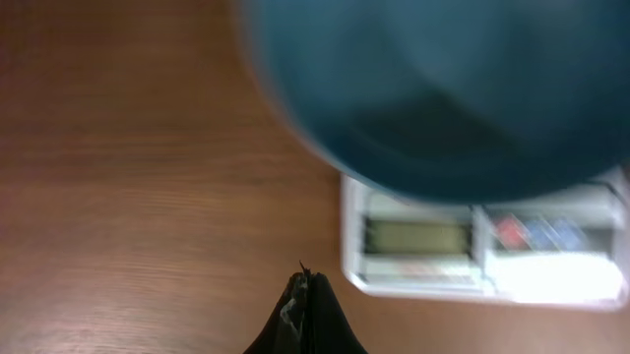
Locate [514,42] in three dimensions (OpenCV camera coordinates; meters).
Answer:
(0.105, -0.071, 0.167)

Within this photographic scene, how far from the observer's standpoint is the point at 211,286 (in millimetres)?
209

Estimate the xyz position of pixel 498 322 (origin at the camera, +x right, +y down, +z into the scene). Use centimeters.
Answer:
(11.2, 8.9, 19.4)

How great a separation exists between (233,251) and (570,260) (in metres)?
0.199

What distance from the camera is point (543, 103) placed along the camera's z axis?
16.3 cm

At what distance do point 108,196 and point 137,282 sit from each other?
0.063m

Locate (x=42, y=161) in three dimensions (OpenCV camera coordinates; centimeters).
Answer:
(-19.6, -1.1, 22.7)

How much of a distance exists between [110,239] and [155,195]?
43 millimetres

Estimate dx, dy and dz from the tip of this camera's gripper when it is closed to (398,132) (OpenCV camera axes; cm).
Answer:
(4.5, -5.8, 7.7)

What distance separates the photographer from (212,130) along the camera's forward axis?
0.719 feet

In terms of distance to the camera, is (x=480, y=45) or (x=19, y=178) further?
(x=19, y=178)

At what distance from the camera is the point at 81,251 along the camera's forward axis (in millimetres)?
219

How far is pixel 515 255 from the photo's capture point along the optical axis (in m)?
0.179

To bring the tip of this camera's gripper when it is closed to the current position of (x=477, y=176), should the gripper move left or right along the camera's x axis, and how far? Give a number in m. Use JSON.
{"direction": "right", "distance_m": 0.081}

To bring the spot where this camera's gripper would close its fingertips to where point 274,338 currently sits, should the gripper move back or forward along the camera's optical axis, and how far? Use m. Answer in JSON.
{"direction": "back", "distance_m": 0.036}

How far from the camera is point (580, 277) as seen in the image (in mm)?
177

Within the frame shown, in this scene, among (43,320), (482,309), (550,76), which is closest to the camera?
(550,76)

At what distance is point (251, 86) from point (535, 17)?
0.169m

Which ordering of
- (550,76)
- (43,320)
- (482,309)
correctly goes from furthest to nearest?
(43,320) → (482,309) → (550,76)

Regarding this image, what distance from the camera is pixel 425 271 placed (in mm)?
184

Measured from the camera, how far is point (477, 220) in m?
0.181

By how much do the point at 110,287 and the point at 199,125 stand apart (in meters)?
0.125

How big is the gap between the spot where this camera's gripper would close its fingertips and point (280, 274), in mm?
117

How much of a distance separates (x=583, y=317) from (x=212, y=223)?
0.237 meters

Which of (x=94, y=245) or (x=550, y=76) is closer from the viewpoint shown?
(x=550, y=76)

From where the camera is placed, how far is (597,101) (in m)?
0.157

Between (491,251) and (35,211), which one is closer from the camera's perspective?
(491,251)
